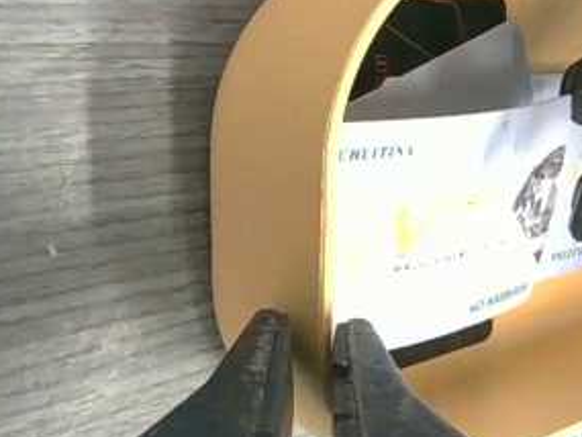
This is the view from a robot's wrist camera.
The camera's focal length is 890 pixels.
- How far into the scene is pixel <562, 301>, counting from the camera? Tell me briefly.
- Pixel <562, 301> sits 23.6 centimeters from the camera.
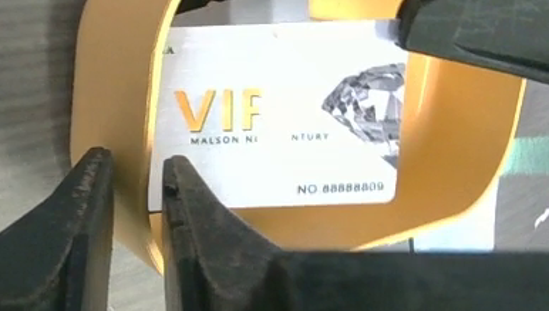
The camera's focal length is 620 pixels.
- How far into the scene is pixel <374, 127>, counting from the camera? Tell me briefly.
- Pixel <374, 127> sits 17.1 centimeters from the camera.
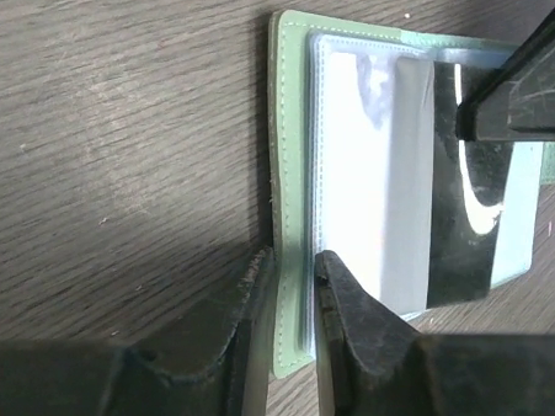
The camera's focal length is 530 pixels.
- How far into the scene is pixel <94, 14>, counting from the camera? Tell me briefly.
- Pixel <94, 14> sits 11.2 centimeters from the camera.
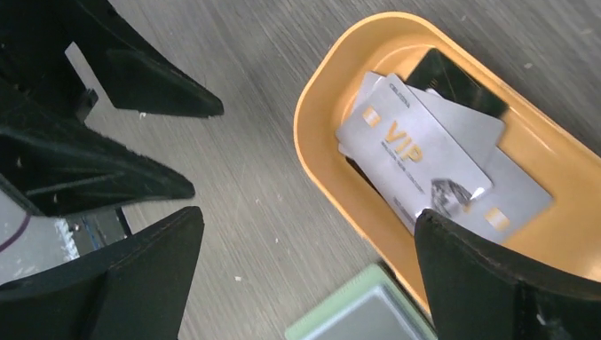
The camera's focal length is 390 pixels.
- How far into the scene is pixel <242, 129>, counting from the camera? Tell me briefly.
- Pixel <242, 129> sits 30.6 centimeters from the camera.
